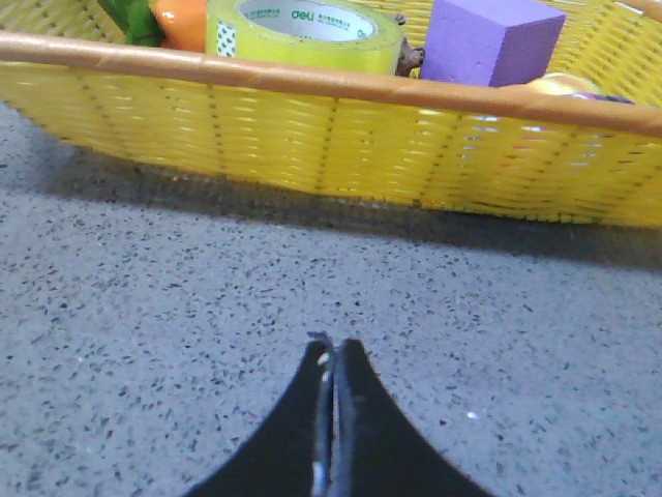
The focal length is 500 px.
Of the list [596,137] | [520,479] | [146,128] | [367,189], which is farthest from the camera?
[367,189]

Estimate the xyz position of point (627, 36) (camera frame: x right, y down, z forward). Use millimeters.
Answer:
(213, -147, 373)

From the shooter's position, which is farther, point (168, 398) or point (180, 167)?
point (180, 167)

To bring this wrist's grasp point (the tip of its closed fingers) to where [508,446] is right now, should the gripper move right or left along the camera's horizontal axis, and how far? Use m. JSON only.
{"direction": "right", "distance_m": 0.053}

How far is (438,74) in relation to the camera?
1.155ft

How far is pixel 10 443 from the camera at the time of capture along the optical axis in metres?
0.137

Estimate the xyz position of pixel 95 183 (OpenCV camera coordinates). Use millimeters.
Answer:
(-108, -24, 231)

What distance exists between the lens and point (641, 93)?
1.146 feet

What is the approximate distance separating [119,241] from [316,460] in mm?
160

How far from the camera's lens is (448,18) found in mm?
331

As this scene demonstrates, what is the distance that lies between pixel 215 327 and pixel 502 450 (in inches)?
3.96

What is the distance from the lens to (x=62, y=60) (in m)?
0.169

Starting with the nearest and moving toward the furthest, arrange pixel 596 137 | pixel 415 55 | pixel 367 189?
pixel 596 137
pixel 367 189
pixel 415 55

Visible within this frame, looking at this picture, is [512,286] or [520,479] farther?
[512,286]

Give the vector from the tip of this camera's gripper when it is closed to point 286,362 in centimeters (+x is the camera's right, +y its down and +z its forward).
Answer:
(-1.7, 1.0, 5.2)

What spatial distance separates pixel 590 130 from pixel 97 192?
0.201 metres

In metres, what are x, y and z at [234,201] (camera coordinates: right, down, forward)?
(-0.047, -0.017, 0.235)

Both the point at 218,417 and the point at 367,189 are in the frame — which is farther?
the point at 367,189

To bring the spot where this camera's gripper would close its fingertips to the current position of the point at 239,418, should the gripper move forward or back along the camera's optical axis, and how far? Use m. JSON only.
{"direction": "forward", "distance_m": 0.035}

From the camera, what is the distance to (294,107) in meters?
0.182

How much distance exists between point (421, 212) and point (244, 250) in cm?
9.0

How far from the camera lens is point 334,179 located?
22.4 centimetres

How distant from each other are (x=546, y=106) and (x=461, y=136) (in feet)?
0.098

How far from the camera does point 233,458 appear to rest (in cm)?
7.1

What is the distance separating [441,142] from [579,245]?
0.101m

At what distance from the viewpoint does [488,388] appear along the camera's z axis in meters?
0.173

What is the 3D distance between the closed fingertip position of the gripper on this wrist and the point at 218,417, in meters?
0.053
